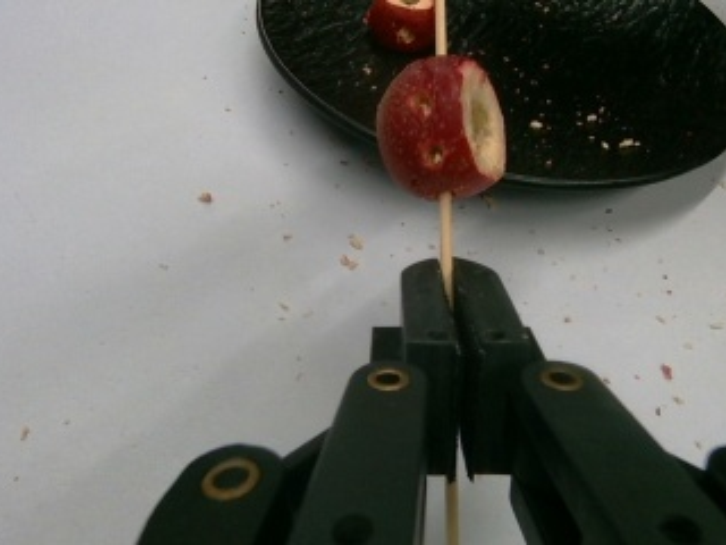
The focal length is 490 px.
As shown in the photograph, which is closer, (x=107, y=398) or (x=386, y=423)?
(x=386, y=423)

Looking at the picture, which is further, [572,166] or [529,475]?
[572,166]

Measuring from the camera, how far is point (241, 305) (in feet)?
0.482

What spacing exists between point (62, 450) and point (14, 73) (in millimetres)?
162

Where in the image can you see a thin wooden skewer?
(445,228)

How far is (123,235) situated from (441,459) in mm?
129

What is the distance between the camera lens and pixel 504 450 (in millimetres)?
72

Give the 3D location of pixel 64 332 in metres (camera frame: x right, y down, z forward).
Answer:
(-0.082, 0.017, 0.140)

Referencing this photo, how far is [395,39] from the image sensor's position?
0.672 feet

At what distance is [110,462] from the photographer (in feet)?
0.395

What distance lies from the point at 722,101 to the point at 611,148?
61 mm

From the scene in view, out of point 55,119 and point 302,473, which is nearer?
point 302,473

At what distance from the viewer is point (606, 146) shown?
0.562 ft

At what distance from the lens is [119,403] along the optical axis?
12.9cm

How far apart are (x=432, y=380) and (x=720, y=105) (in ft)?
0.618

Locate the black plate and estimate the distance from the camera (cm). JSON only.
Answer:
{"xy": [613, 91], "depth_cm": 20.1}

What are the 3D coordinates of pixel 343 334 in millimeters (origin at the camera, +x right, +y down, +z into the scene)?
(-5, 18, 142)

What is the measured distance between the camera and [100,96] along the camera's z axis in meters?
0.199

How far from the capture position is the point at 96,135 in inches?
7.32
